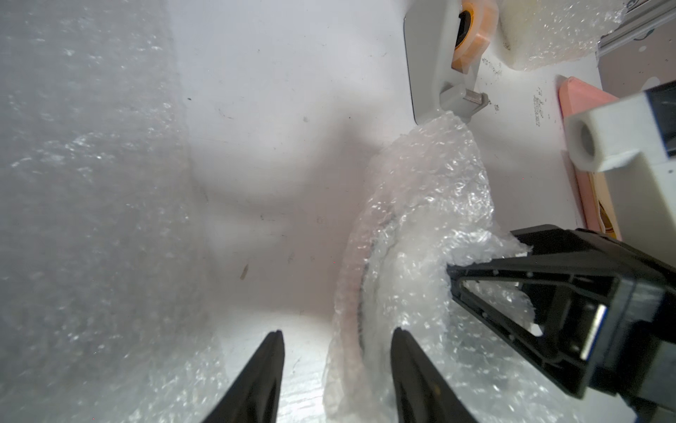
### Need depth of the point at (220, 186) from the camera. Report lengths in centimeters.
It's about 13.9 cm away.

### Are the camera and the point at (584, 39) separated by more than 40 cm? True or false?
False.

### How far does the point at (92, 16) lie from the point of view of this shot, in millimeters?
124 mm or so.

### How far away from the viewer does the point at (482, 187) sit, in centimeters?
Its depth is about 14.6 cm.

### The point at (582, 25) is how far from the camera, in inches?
Roughly 9.4 in.

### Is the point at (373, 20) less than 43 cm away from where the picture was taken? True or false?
True.

